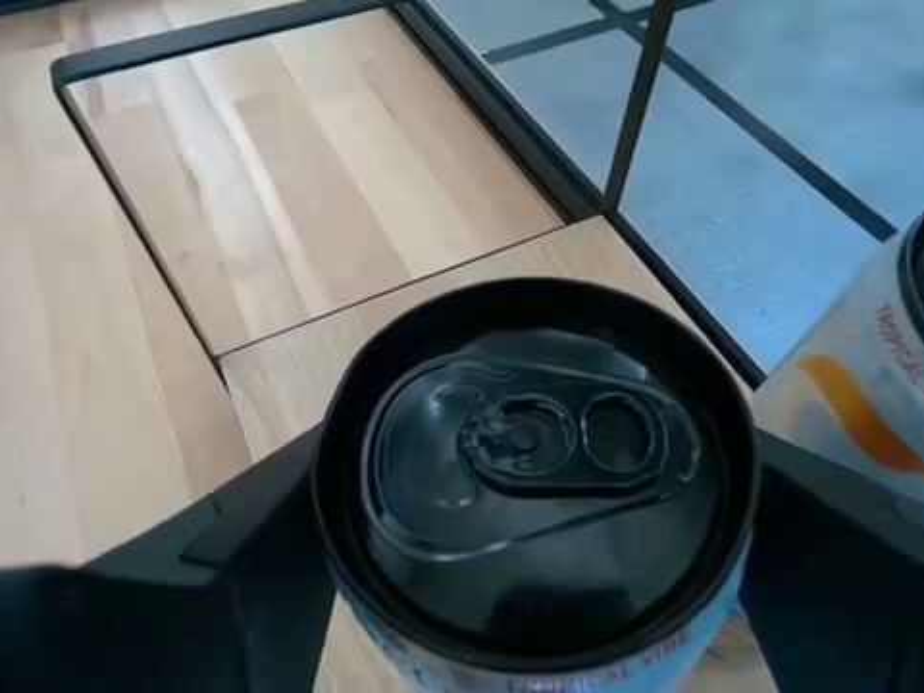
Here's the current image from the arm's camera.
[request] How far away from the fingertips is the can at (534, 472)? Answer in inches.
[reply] 0.9
